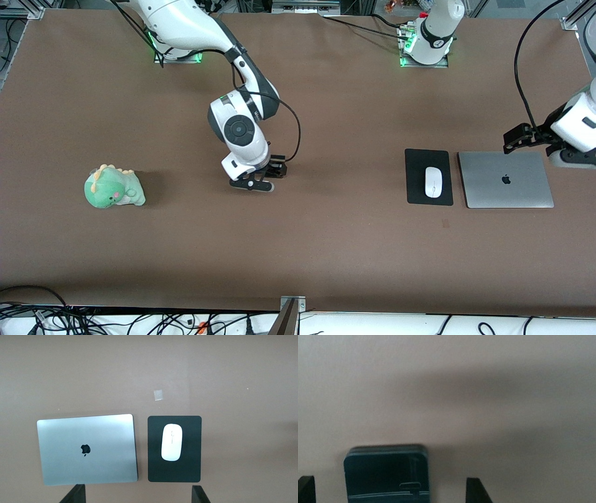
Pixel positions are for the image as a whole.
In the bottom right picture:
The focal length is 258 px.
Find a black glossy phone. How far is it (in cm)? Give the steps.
Position in the image: (389, 492)
Endpoints: (347, 494), (429, 490)
Span in pixels = sqrt((429 - 347)^2 + (494 - 490)^2) = 82 px
Actual span ≈ 7.0 cm
Distance from the camera = focal length * actual span / span in pixels = 258 * 7.0 / 82 = 22.0 cm
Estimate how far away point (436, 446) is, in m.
0.225
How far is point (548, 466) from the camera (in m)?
0.222
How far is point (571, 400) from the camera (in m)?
0.212
